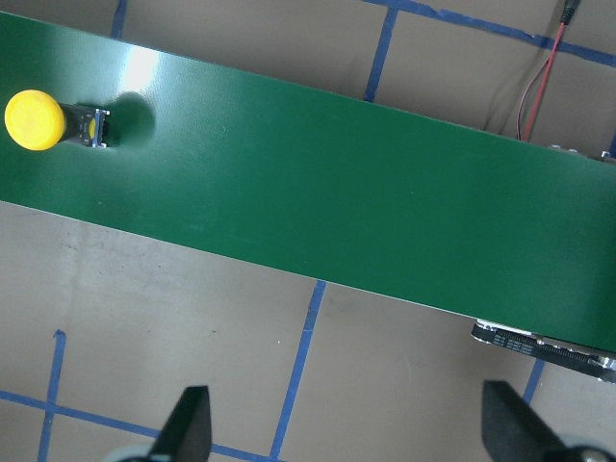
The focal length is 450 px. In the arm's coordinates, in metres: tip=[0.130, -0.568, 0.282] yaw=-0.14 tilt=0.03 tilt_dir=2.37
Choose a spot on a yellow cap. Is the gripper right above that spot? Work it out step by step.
Yellow cap: pixel (35, 120)
Where the gripper would land: (330, 275)
Gap right in the picture ≈ -0.192 m
Gap up in the picture ≈ 0.122 m
Picture right, in the arm's axes = (cos(yaw), sin(yaw)) = (cos(-0.14), sin(-0.14)) = (0.990, -0.140)
Picture up, in the arm's axes = (-sin(yaw), cos(yaw)) = (0.140, 0.990)
Move = gap right × picture right + gap up × picture up = -0.192 × (0.990, -0.140) + 0.122 × (0.140, 0.990) = (-0.173, 0.148) m
Goal = tip + move = (0.130, -0.568) + (-0.173, 0.148) = (-0.043, -0.420) m
Length of the move = √((-0.173)² + 0.148²) = 0.228 m
Lined up (within 0.02 m)? 0.228 ≥ 0.02, so no
